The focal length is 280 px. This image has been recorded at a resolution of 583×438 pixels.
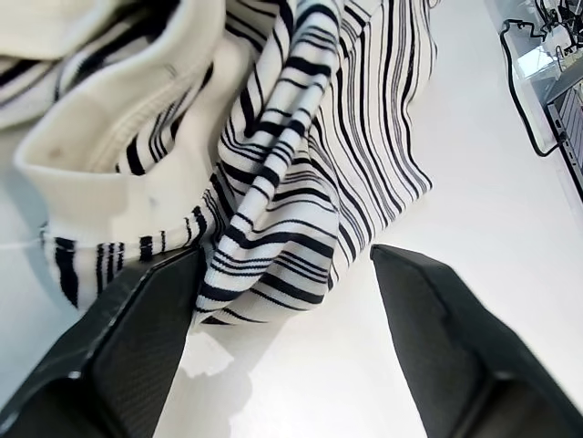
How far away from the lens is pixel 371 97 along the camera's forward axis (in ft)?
0.518

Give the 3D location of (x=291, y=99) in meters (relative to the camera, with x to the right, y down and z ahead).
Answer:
(0.001, -0.043, 0.088)

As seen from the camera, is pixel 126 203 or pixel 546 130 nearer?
pixel 126 203

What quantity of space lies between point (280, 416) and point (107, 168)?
4.21 inches

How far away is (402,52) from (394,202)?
0.090 metres

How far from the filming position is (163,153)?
0.088 meters

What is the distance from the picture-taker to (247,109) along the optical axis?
9.1cm

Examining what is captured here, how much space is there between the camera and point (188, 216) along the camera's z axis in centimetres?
8.6

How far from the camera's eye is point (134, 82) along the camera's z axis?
70mm

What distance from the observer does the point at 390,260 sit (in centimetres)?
8.4

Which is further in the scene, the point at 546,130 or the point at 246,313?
the point at 546,130

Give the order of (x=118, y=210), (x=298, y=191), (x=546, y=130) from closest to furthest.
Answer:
(x=118, y=210) → (x=298, y=191) → (x=546, y=130)

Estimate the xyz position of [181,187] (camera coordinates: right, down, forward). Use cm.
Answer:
(-3.3, -1.4, 8.5)

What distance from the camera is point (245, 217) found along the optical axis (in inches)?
3.18

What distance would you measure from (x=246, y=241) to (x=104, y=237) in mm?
37

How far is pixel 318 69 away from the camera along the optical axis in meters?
0.088

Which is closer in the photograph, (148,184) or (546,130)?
(148,184)

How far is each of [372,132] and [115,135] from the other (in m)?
0.126

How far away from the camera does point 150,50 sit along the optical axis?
0.229ft

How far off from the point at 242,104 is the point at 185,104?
0.018 metres

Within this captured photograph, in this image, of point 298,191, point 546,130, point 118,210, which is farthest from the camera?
point 546,130

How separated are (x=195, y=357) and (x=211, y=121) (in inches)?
3.20

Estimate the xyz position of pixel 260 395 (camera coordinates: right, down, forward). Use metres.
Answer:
(-0.011, 0.062, 0.107)
